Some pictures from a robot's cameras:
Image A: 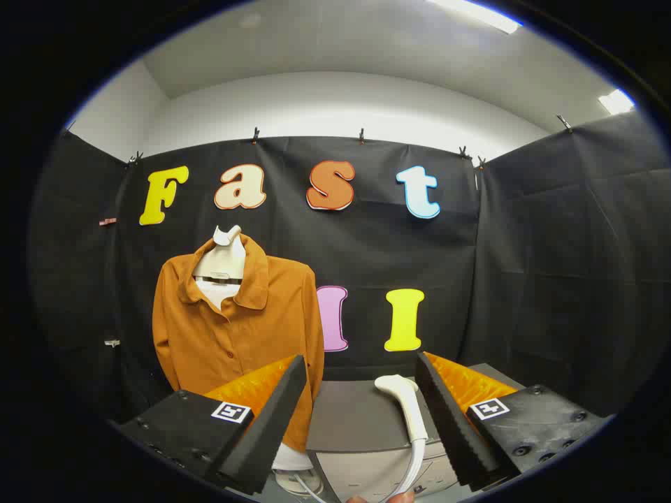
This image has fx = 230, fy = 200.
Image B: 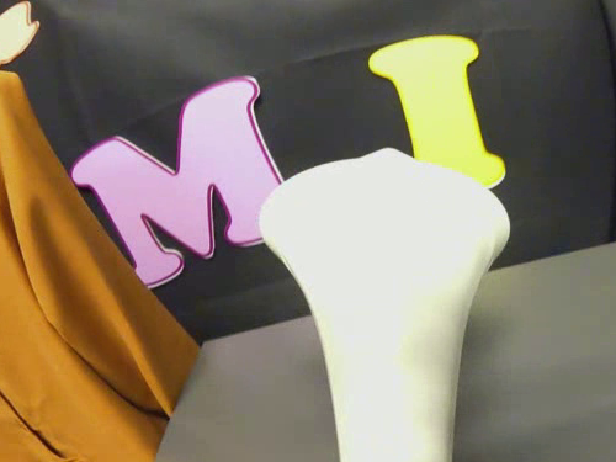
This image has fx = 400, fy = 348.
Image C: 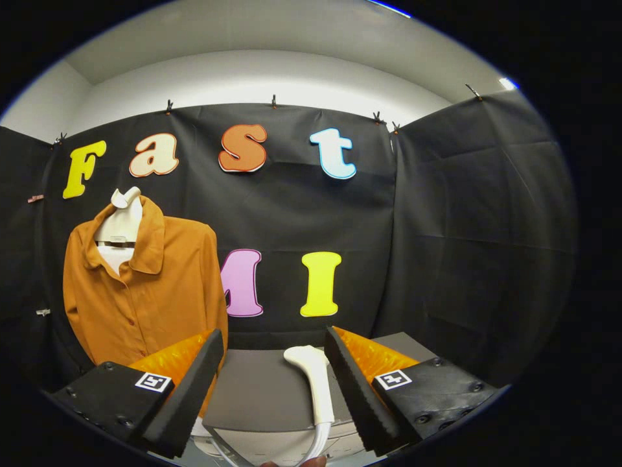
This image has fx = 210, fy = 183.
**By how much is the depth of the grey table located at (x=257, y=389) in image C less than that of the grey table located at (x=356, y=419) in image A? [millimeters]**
51 millimetres

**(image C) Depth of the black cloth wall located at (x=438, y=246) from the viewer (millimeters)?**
around 762 millimetres

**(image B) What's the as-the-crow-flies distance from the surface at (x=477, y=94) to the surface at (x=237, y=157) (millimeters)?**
around 393 millimetres

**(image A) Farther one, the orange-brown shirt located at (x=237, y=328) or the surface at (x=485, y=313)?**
the surface at (x=485, y=313)

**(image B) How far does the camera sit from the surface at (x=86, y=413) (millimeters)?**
around 266 millimetres

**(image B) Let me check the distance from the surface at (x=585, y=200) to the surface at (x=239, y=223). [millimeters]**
around 636 millimetres

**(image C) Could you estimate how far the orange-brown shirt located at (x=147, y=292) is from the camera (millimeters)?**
around 307 millimetres

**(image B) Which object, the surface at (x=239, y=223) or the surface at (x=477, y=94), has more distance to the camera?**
the surface at (x=239, y=223)

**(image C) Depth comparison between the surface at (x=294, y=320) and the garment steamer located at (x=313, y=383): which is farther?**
the surface at (x=294, y=320)

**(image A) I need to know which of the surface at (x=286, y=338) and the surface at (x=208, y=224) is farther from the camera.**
the surface at (x=208, y=224)

